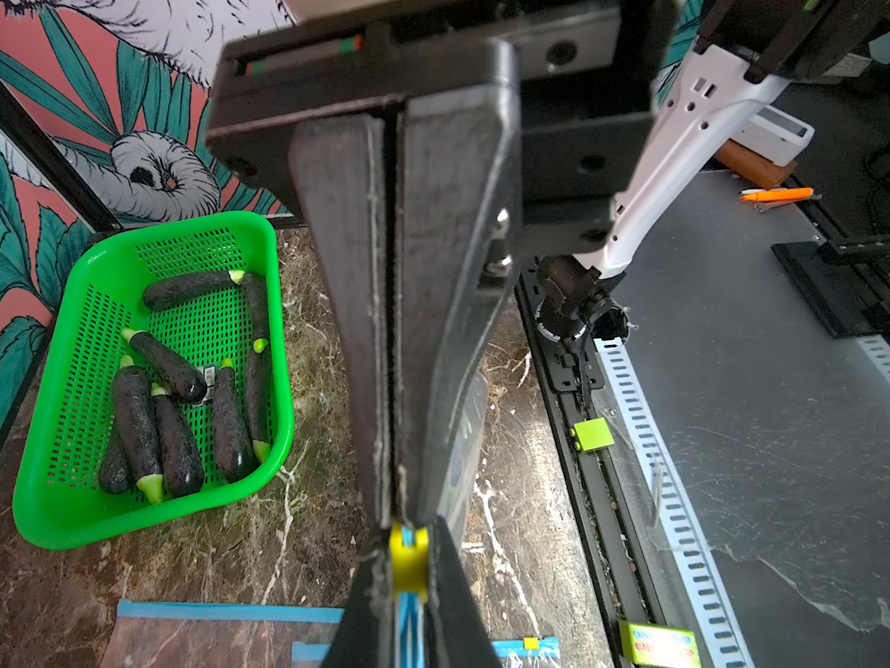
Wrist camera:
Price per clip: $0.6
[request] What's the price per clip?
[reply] $0.6
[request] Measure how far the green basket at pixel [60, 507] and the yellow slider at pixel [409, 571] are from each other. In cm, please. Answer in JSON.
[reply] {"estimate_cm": 47.8}
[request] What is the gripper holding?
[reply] A yellow slider on a blue-edged bag
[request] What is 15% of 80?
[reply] 15% of 80 is 12.
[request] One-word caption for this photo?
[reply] Workbench
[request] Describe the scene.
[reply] A dark gripper reaches down over a brown marbled surface, with a green basket of eggplants to the left. A white and black robot arm stands on the right beside a dark grey work surface. Behind the basket is a pink wall with teal leaves and a white animal drawing.
